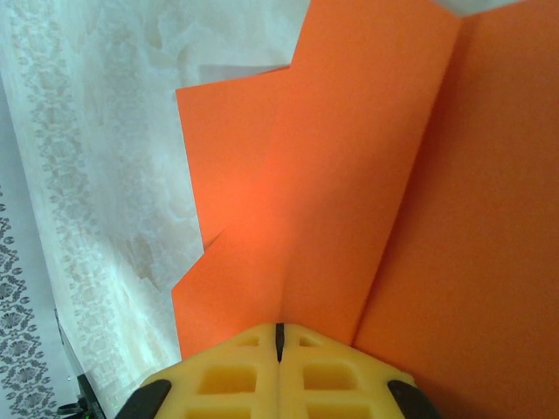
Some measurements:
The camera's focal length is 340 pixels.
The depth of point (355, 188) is 7 cm.
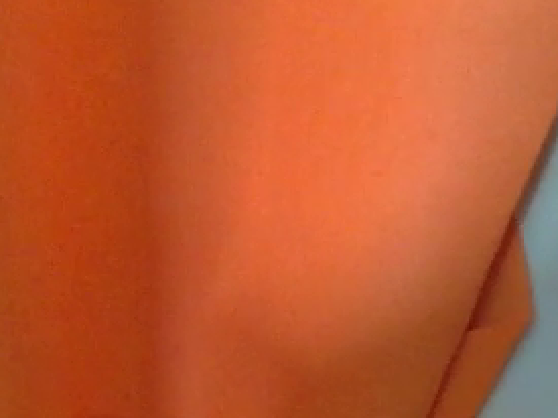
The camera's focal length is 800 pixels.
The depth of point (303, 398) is 7 cm.
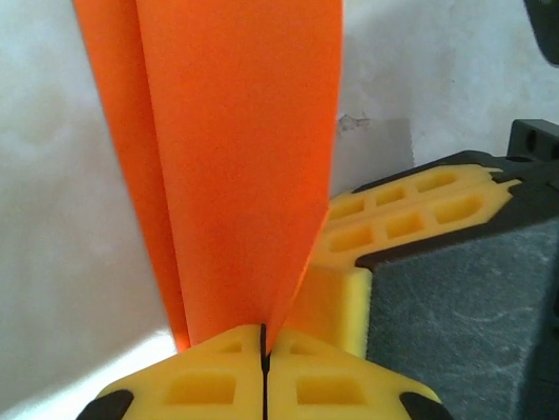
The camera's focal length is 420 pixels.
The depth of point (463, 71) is 15 cm.
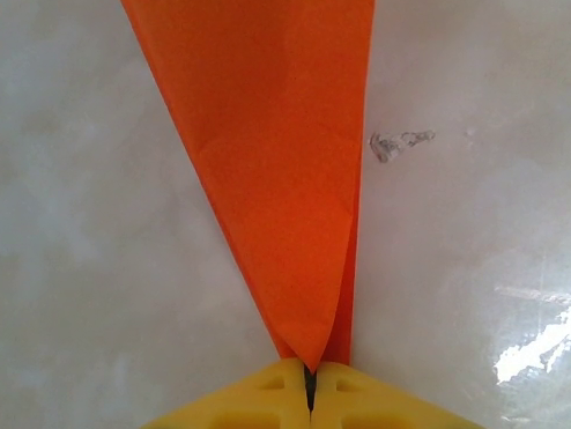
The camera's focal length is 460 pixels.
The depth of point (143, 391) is 10 cm.
